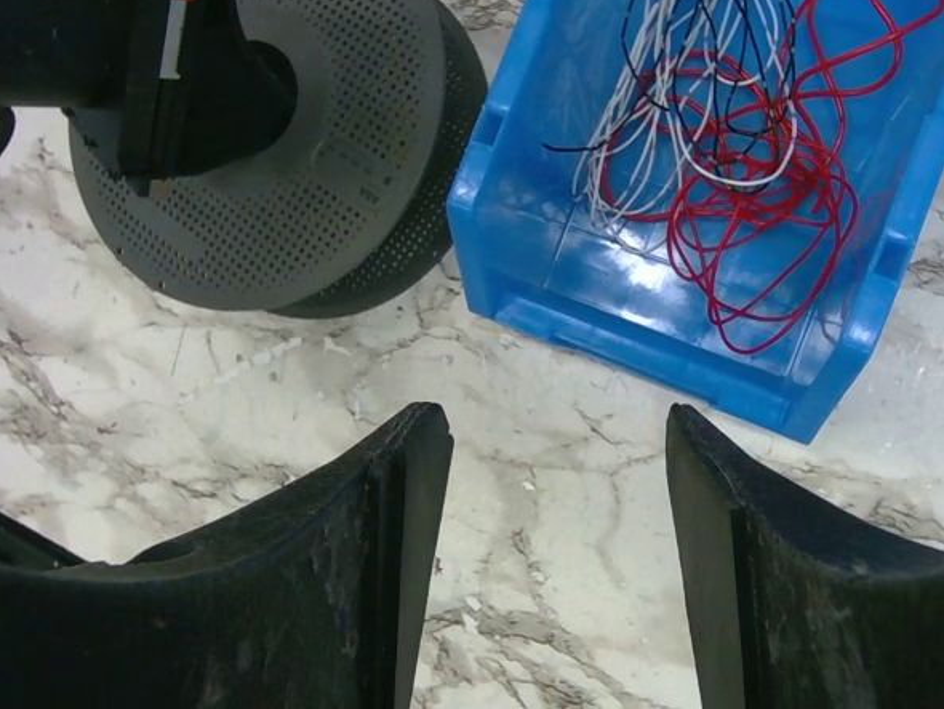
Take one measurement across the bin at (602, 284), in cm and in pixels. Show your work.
Actual size ≈ 15.0 cm
Edges: (512, 35), (931, 198)
Size in the image = √((931 − 512)² + (198 − 35)²) = 450 px
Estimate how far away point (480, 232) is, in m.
0.257
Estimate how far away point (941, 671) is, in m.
0.042
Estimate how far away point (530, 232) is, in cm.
30.2
